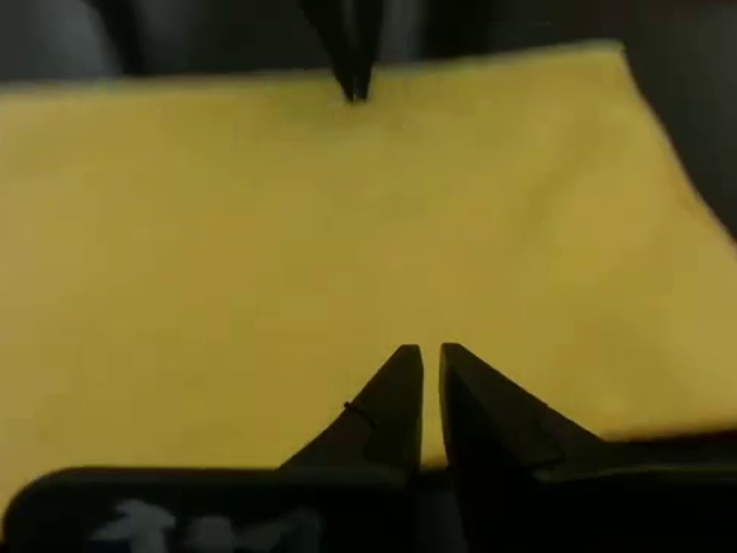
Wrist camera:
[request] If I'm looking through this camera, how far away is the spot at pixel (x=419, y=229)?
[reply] 19.4 centimetres
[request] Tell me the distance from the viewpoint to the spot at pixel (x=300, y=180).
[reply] 21.2 centimetres
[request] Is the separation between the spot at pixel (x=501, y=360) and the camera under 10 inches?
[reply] yes
